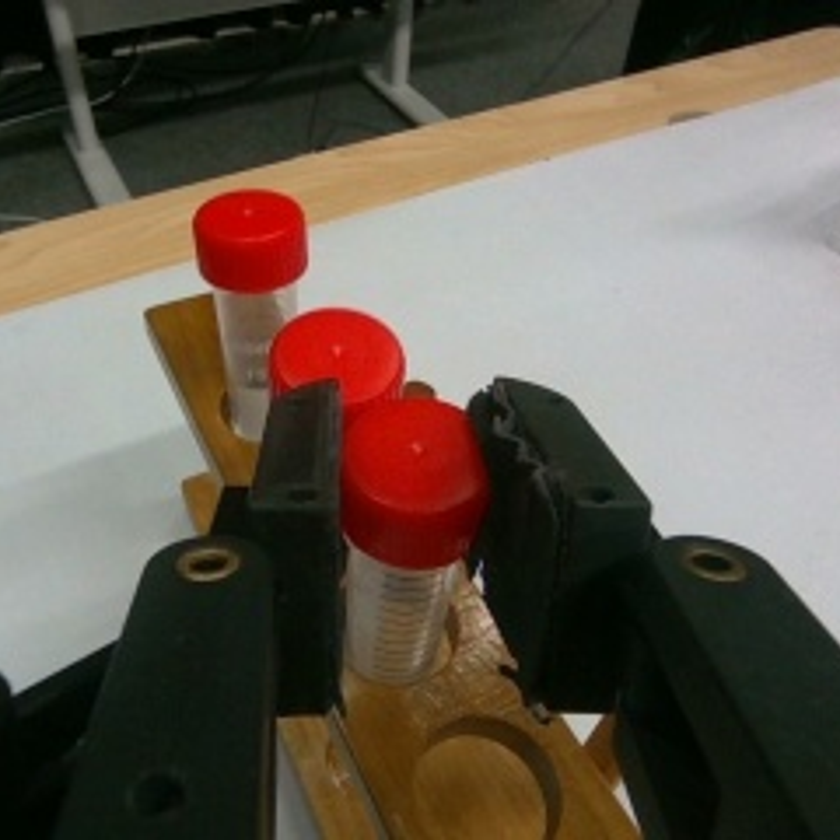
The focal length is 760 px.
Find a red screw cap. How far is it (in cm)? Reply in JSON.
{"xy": [334, 341], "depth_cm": 10.1}
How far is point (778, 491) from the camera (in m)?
0.268
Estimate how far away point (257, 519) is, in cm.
7.5
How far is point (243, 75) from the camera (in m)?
1.939
